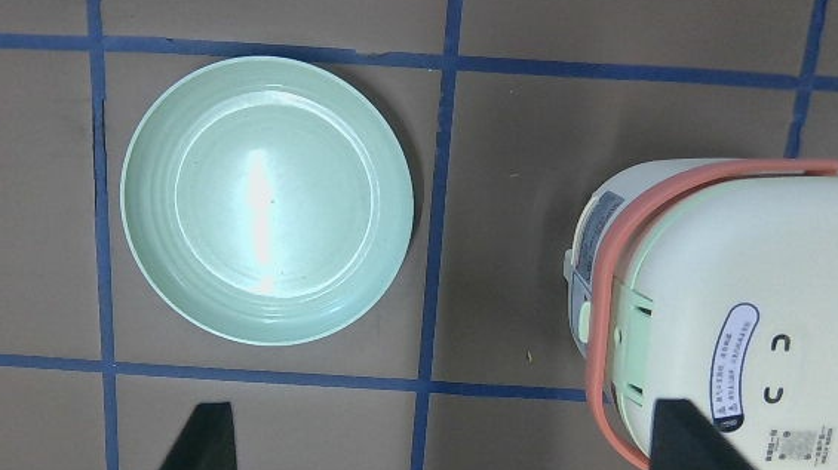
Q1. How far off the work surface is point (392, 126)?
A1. Around 0.0 inches

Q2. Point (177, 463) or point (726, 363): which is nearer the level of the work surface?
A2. Point (726, 363)

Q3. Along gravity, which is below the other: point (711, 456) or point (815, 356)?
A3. Point (815, 356)

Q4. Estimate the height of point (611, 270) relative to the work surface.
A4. Around 5.4 inches

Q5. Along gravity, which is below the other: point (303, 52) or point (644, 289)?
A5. Point (303, 52)

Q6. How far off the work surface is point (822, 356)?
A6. Around 7.2 inches

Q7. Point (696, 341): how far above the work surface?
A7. Around 7.2 inches

